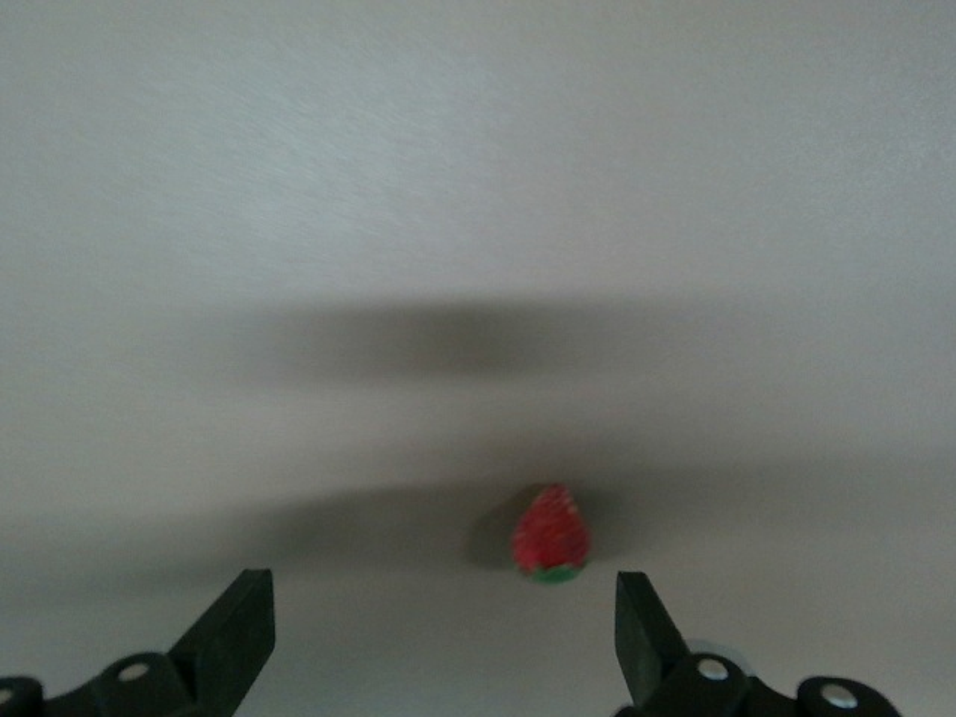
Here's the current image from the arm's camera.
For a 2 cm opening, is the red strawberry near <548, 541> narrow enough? No.
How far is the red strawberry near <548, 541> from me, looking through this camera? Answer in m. 0.224
